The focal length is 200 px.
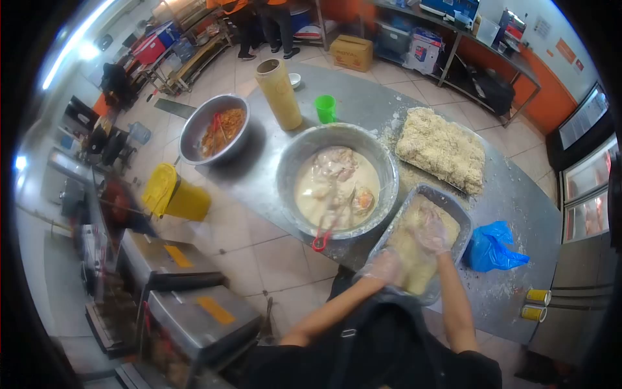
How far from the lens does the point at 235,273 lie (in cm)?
143.1

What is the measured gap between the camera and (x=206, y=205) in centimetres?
164.3

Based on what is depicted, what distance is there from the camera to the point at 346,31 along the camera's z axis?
1.83 m

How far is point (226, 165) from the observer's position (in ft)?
2.62

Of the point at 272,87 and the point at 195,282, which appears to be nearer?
the point at 272,87

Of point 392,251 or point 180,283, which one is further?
point 180,283

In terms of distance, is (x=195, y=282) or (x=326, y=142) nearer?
(x=326, y=142)

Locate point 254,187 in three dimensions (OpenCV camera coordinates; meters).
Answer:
(-0.271, -0.061, 0.773)

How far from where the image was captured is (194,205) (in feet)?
5.22

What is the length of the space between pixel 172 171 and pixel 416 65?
258.3 cm

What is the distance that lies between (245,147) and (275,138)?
13.5cm

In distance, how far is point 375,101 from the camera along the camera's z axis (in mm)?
793

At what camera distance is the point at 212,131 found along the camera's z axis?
0.84m

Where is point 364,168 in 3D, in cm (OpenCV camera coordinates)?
(15.5, -12.4, 70.2)

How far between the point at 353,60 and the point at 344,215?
2028 millimetres

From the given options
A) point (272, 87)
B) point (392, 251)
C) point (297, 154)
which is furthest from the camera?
point (297, 154)

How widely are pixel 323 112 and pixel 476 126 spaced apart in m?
2.33

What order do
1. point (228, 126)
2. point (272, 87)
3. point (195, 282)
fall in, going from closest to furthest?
1. point (272, 87)
2. point (228, 126)
3. point (195, 282)

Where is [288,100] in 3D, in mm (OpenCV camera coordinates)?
(-117, -368, 648)

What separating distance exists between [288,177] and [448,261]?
565mm

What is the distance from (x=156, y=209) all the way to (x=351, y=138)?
4.814 ft

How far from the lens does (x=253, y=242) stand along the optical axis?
5.079ft

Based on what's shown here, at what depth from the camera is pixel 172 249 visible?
105.8 centimetres
